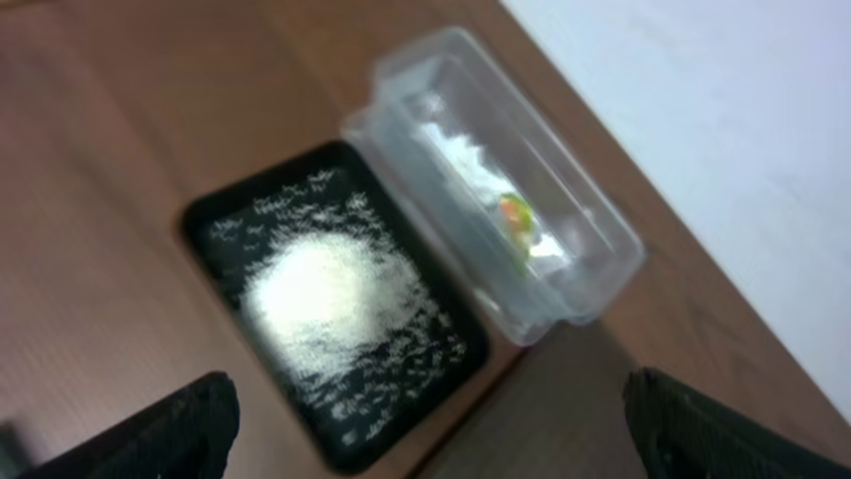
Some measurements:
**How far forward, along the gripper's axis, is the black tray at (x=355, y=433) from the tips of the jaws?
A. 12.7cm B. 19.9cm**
B

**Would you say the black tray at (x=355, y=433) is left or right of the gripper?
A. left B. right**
A

